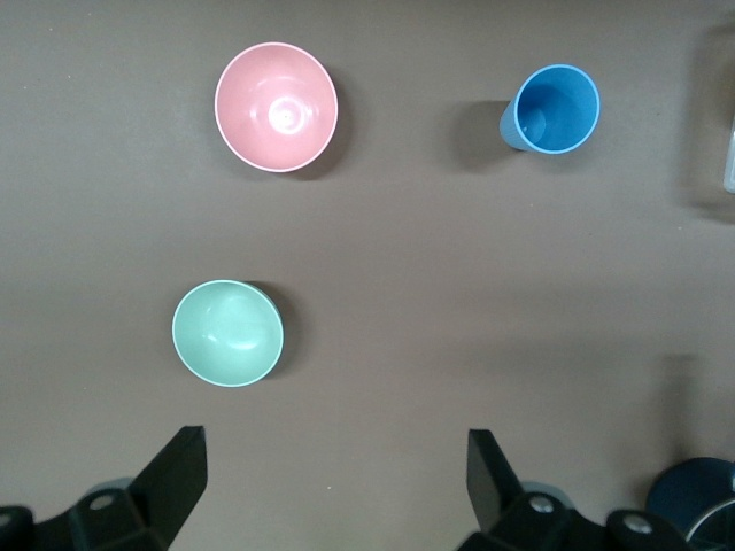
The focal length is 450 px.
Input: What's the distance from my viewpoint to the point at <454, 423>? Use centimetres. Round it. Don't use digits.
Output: Sixty-two centimetres.
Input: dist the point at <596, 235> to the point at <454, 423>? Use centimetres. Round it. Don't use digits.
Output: Thirty-one centimetres.
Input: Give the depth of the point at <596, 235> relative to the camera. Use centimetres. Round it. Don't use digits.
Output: Fifty-six centimetres.
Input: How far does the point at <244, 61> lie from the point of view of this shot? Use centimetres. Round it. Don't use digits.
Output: Forty-nine centimetres.
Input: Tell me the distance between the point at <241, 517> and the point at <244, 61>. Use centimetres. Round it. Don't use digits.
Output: Sixty-two centimetres.
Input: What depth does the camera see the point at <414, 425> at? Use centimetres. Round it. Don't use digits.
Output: Sixty-two centimetres.
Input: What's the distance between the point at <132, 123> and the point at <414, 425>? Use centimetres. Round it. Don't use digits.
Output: Fifty-four centimetres.
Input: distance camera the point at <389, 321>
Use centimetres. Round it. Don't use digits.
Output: Fifty-nine centimetres.
